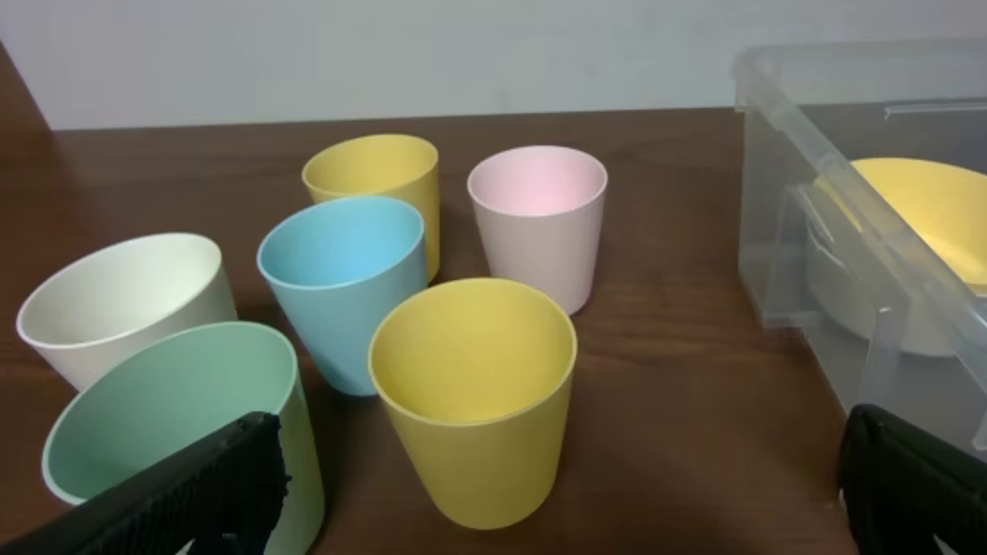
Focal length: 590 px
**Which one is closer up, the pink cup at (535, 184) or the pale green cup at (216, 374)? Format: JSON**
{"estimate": "pale green cup"}

